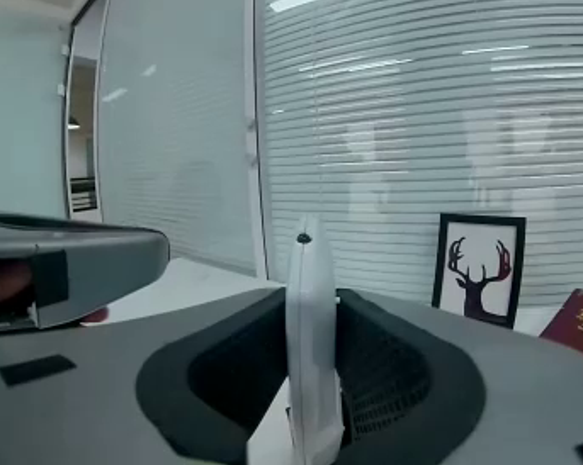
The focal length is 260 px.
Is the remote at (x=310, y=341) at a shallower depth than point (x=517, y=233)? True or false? True
